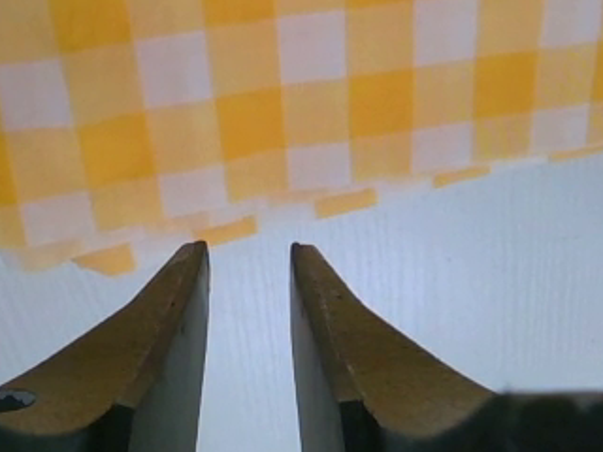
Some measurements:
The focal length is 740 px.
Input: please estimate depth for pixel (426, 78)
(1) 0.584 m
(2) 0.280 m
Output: (2)
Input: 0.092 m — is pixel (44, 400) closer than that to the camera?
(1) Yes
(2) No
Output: (1)
